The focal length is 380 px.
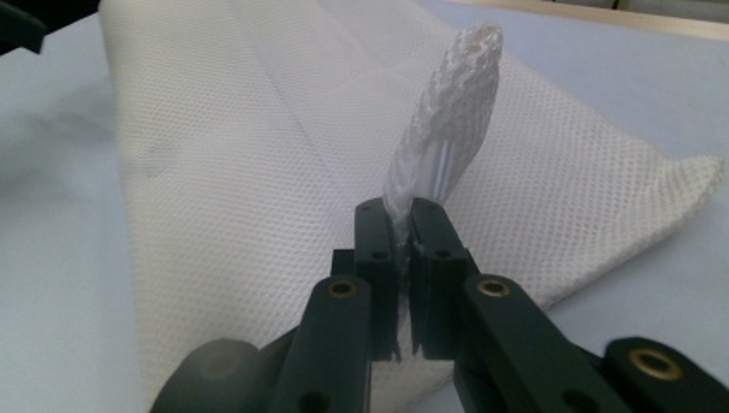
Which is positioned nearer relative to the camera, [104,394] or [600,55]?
[104,394]

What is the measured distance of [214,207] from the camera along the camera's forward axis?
0.660 ft

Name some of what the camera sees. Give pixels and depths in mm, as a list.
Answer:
- cloth [260, 172]: 216 mm

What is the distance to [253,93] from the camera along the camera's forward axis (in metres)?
0.266

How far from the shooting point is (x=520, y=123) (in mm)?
223

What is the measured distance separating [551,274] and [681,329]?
0.052 meters

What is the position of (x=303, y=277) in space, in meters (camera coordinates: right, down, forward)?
(-0.027, 0.033, 0.170)

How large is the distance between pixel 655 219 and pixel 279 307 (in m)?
0.174

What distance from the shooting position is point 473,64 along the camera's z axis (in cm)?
12.0

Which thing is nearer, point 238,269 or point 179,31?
point 238,269

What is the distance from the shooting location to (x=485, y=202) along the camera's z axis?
0.189 metres

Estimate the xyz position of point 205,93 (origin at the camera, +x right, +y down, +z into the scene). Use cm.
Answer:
(-11.3, -8.0, 26.6)

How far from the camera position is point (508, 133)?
21.8 cm

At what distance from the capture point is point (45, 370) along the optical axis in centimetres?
17.6

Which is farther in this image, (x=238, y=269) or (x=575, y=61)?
(x=575, y=61)

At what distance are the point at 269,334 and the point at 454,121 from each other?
0.110 m

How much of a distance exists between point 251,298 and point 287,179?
0.238ft

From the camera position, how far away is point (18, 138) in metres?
0.308
